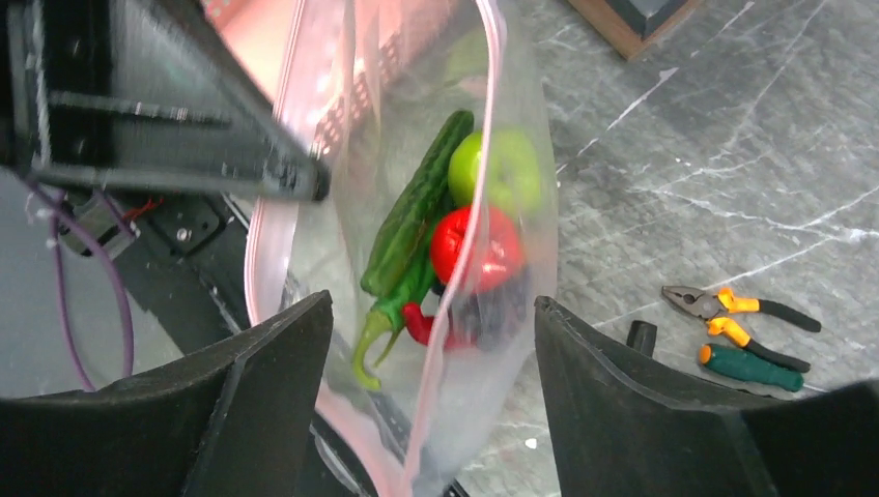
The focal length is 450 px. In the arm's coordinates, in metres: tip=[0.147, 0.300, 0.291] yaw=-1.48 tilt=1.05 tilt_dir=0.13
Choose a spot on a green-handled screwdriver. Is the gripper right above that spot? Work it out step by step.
Green-handled screwdriver: at (734, 362)
Where the gripper would land: (463, 319)
Offset right in the picture ≈ 0.234 m
Offset up in the picture ≈ -0.038 m
Picture right, in the arm's axes = (cos(yaw), sin(yaw)) = (cos(-1.48), sin(-1.48)) = (0.091, -0.996)
Picture up, in the arm's axes = (-sin(yaw), cos(yaw)) = (0.996, 0.091)
Move = offset right · picture right + offset up · picture up = 0.234 · (0.091, -0.996) + (-0.038) · (0.996, 0.091) = (-0.017, -0.237) m
Target = tip + move = (0.147, 0.300) + (-0.017, -0.237) = (0.130, 0.063) m
Length of the move = √((-0.017)² + (-0.237)²) = 0.238 m
Lined up (within 0.02 m)? 0.238 ≥ 0.02, so no
